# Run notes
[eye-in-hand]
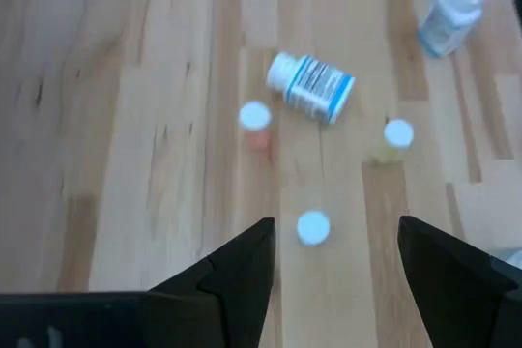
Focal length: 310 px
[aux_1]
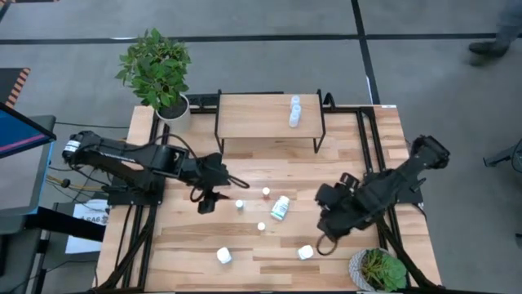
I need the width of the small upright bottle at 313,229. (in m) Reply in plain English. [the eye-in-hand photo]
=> To fit around the small upright bottle at 313,229, the fingers should spread 0.03m.
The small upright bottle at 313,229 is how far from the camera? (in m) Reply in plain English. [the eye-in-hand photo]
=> The camera sees the small upright bottle at 313,229 at a depth of 0.25m.
